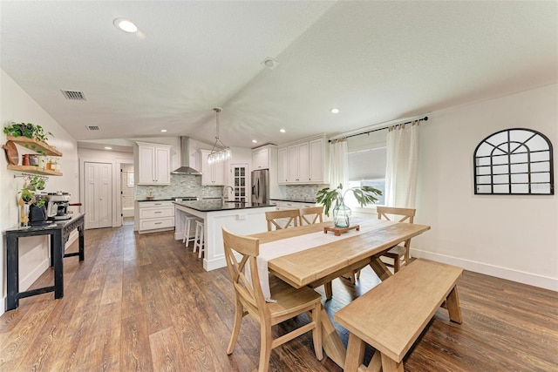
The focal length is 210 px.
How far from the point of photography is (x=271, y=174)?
19.0 feet

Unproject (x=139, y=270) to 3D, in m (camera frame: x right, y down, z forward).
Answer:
(-2.03, 1.23, 2.98)

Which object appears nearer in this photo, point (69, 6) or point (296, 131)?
point (69, 6)

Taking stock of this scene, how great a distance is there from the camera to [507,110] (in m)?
2.62

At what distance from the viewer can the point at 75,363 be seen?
1.42m

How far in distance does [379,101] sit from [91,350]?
157 inches

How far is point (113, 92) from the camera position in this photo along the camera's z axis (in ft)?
8.19

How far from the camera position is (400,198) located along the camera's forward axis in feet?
11.3

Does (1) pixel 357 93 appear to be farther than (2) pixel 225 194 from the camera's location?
No

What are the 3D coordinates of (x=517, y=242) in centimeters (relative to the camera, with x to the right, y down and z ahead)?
(300, 71, 258)

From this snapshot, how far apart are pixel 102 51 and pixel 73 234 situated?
4655 mm

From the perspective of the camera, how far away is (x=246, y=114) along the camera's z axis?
3.91 m

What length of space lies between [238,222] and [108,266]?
6.73 feet

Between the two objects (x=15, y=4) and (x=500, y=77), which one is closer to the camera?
(x=15, y=4)

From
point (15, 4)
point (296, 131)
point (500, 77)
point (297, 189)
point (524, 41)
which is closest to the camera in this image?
point (15, 4)

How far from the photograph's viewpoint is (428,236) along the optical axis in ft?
10.9

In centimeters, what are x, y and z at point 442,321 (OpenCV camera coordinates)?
(148, 123, 185)

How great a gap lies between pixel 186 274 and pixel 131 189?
7608 millimetres

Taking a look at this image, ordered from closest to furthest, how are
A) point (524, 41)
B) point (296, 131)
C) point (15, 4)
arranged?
1. point (15, 4)
2. point (524, 41)
3. point (296, 131)

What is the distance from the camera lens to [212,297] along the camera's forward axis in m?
2.27

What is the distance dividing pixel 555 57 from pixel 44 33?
14.1 ft

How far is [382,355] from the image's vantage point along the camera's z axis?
110cm

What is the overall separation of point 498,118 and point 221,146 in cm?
619
